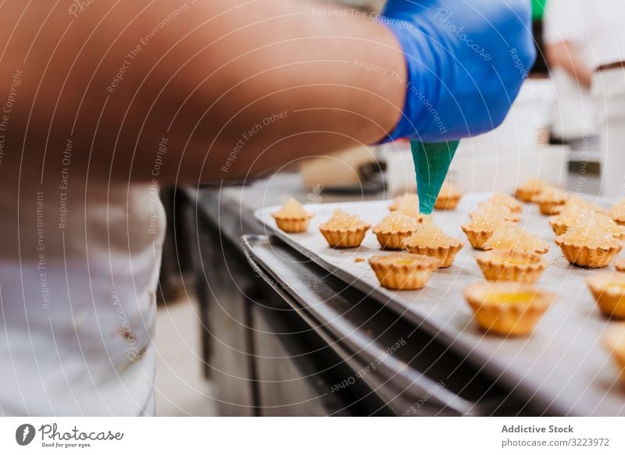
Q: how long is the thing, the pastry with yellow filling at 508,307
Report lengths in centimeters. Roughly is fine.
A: 4
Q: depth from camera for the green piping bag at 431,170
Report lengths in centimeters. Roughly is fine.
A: 53
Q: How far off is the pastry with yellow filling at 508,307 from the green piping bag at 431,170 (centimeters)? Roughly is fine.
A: 15
